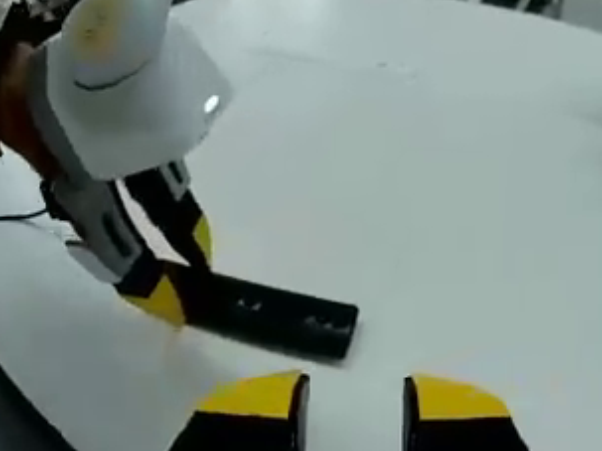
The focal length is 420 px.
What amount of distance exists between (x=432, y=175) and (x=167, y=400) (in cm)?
29.2

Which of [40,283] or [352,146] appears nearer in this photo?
[40,283]

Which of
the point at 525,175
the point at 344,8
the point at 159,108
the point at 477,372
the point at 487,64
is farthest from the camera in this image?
the point at 344,8

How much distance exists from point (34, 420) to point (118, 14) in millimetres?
241

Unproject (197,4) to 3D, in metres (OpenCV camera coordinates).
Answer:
(-0.292, -0.576, 0.984)

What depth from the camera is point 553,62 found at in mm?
597

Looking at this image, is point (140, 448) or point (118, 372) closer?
point (140, 448)

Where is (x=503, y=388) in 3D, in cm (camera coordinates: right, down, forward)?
(11.7, 10.2, 21.7)

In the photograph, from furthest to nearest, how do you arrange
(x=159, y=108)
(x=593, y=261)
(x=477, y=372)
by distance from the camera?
(x=593, y=261) > (x=477, y=372) > (x=159, y=108)

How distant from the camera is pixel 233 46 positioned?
0.681 m

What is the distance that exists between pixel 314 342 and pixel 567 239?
22.5cm

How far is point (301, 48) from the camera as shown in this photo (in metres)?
0.652

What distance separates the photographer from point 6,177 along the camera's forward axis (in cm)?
41.3

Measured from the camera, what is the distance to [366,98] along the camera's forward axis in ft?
1.640

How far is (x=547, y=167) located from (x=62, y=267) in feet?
1.526

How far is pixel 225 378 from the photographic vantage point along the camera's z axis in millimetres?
241

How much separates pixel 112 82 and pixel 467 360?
23.9 centimetres

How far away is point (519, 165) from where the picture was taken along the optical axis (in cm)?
37.8

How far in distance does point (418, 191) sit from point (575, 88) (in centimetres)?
39.0

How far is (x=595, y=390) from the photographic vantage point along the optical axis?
0.201 metres

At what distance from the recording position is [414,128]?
440 mm

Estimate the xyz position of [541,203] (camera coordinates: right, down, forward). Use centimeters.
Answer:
(21.6, -1.5, 33.3)

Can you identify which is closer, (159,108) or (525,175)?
(159,108)
